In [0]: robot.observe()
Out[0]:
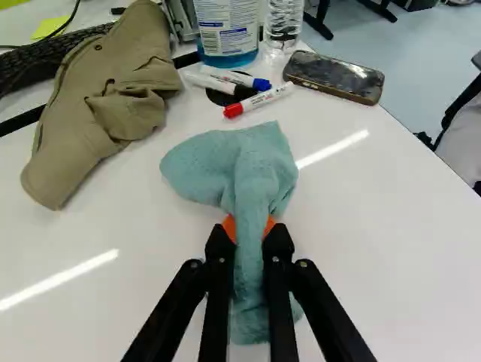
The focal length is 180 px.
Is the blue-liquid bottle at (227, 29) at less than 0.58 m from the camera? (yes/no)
Yes

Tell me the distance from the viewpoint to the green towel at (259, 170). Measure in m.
0.145 m

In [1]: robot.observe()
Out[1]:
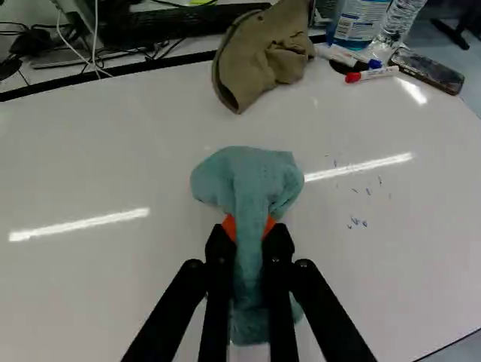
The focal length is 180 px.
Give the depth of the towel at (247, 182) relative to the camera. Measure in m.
0.140 m

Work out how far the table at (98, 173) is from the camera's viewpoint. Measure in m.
0.291 m

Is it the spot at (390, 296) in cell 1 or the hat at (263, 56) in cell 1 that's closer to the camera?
The spot at (390, 296) in cell 1

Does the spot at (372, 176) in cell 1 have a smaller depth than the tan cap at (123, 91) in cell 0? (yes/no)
No

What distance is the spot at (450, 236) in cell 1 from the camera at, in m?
0.248 m

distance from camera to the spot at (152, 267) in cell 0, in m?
0.190 m

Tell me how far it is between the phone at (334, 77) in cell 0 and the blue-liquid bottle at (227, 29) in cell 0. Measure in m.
0.187 m

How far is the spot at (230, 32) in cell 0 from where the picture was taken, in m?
0.276 m

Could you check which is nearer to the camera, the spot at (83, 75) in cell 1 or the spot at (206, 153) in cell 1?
The spot at (206, 153) in cell 1

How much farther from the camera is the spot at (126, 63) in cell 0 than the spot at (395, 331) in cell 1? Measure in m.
0.080 m

